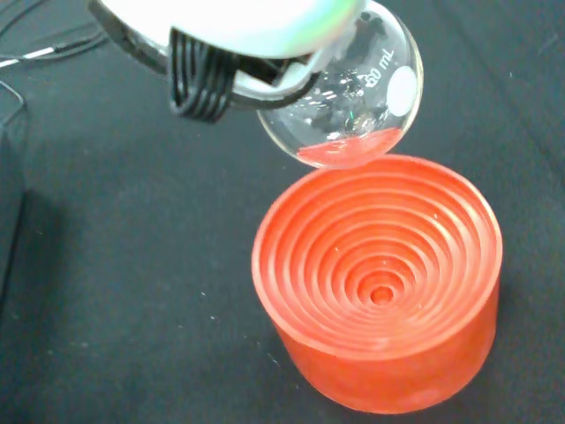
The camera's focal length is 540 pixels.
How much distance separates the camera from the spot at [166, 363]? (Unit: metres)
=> 0.256
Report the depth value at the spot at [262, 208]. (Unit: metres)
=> 0.308
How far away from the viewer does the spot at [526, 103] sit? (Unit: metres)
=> 0.318
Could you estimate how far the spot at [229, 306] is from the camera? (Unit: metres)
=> 0.269
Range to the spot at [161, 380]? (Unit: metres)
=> 0.251
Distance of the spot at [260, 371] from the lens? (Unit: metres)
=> 0.243
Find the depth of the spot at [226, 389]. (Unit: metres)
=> 0.241
